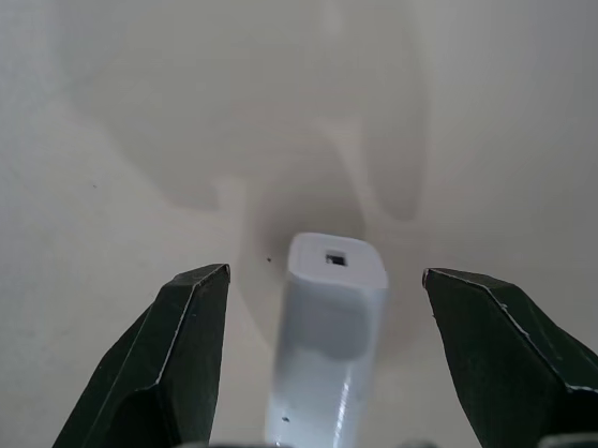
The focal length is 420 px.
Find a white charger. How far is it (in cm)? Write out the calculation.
Pixel: (326, 339)
Edges: (277, 342), (374, 355)
Apparent size = sqrt((374 - 277)**2 + (355 - 342)**2) = 98 px
Actual size ~ 2.3 cm
Distance from the camera = focal length * actual size / apparent size = 420 * 2.3 / 98 = 9.9 cm
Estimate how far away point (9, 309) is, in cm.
13.3
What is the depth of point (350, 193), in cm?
11.9
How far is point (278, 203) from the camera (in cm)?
12.0
